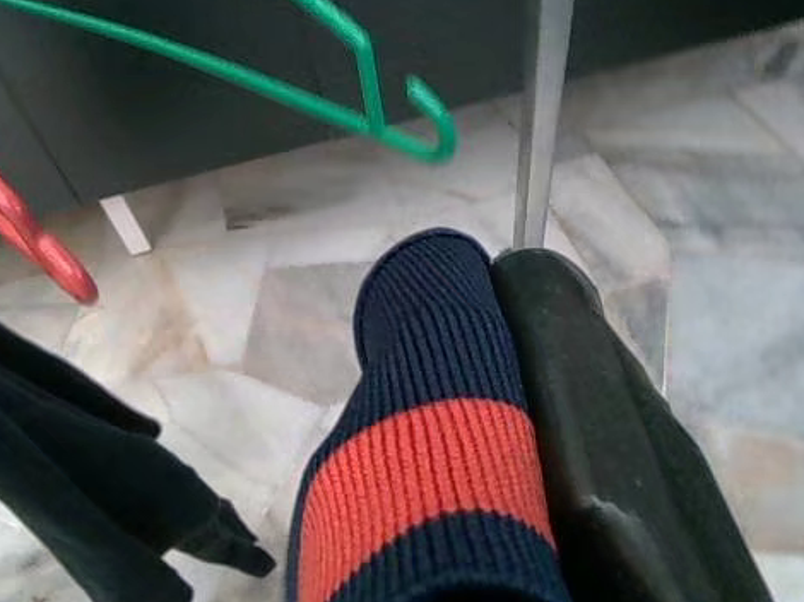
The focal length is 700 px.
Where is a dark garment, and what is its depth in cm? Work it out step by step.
Position in the image: (594, 389)
Edges: (548, 497), (685, 431)
Size in pixels = √((685 - 548)² + (497 - 431)²) = 152 px
Physical size ≈ 1.5 cm
Depth = focal length × physical size / size in pixels = 700 × 1.5 / 152 = 6.9 cm
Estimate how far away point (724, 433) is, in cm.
86.2
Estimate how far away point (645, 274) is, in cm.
103.0
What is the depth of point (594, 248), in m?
1.08
